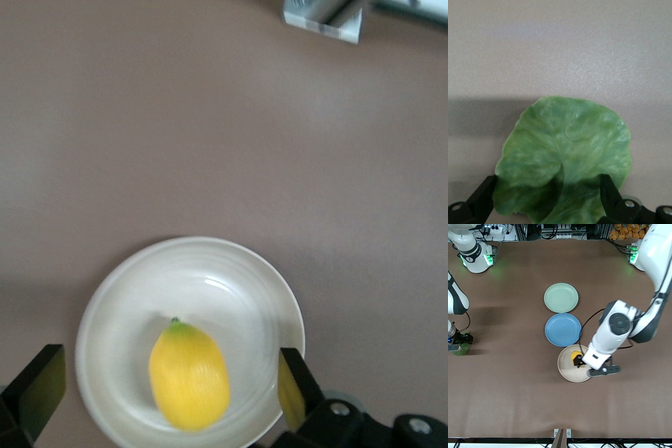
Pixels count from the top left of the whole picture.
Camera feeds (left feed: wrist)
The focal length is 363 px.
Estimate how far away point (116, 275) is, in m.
0.299
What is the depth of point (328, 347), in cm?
35.9
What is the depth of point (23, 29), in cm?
30.4
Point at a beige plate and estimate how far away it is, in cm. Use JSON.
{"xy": [109, 327], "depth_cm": 30.6}
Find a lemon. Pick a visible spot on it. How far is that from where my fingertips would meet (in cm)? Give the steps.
Where the fingertips would meet: pixel (172, 365), depth ≈ 16.4 cm
Lemon: pixel (189, 378), depth ≈ 26.3 cm
Ahead = object depth - fingertip depth = 26.3 - 16.4 = 9.9 cm
Right of the fingertips ≈ 0.6 cm
Down from the fingertips ≈ 4.8 cm
Total distance = √(ahead² + right² + down²) = √(9.9² + 0.6² + 4.8²) = 11.0 cm
